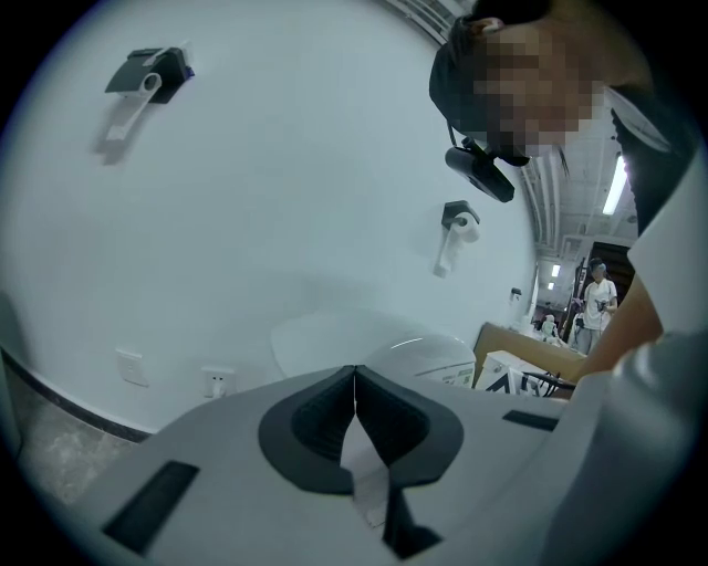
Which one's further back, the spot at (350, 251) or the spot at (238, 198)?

the spot at (350, 251)

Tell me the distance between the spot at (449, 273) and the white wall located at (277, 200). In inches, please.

28.5 inches

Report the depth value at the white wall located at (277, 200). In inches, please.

13.2 inches

